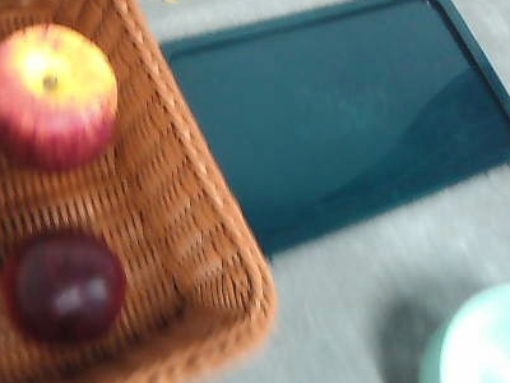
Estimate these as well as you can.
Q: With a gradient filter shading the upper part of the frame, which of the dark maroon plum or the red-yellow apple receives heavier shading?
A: the red-yellow apple
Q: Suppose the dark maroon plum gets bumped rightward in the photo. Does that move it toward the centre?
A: yes
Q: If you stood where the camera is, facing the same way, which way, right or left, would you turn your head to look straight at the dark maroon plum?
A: left
